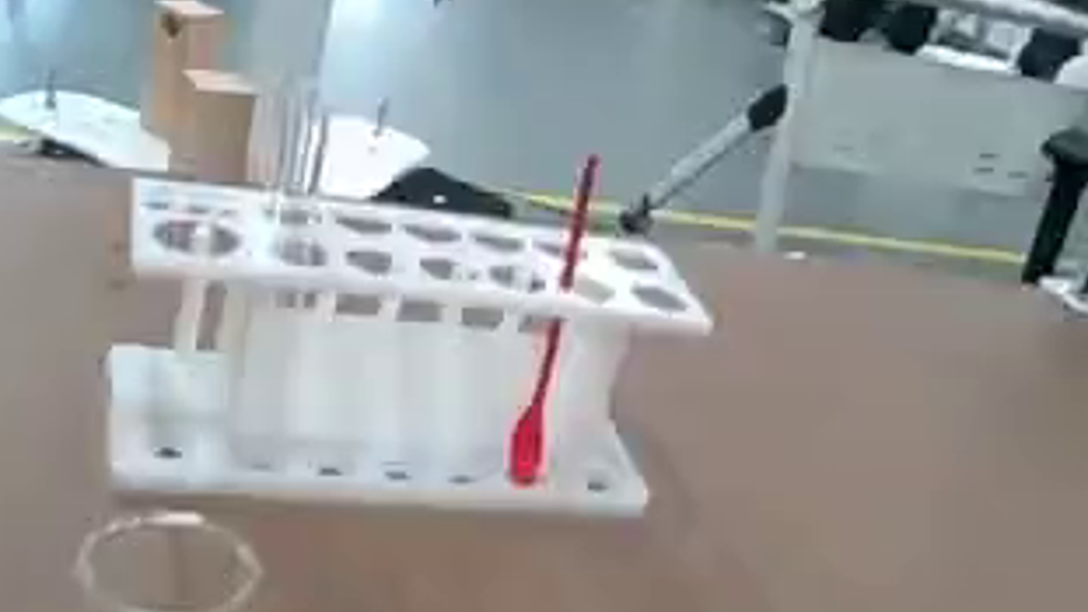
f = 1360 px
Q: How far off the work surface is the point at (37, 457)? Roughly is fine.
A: 0mm
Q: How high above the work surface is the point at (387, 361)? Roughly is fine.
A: 54mm
